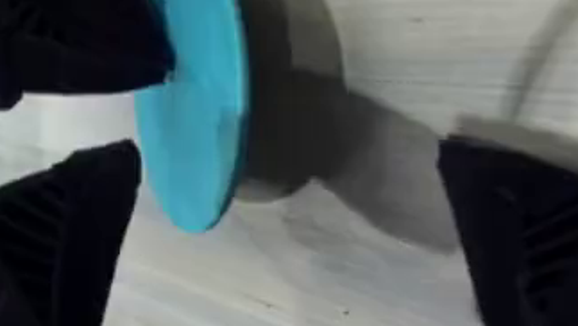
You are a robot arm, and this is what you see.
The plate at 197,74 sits 23.9 cm from the camera.
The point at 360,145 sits 23.4 cm from the camera.
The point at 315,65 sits 23.7 cm from the camera.
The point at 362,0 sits 21.6 cm from the camera.
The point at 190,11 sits 24.0 cm from the camera.
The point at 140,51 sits 25.5 cm from the camera.
